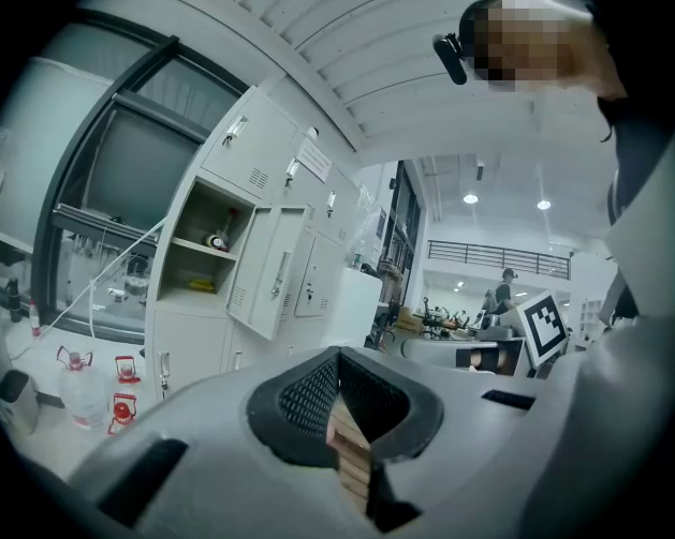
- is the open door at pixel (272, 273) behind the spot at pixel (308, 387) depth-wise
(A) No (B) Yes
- (B) Yes
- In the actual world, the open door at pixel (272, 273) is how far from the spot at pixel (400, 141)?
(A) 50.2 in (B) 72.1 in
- (B) 72.1 in
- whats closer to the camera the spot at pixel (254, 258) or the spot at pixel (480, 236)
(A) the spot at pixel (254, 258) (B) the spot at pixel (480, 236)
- (A) the spot at pixel (254, 258)
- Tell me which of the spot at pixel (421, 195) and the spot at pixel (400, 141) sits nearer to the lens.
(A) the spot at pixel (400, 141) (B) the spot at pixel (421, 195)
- (A) the spot at pixel (400, 141)
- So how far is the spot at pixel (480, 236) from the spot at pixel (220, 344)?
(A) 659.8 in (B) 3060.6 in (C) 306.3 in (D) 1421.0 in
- (C) 306.3 in
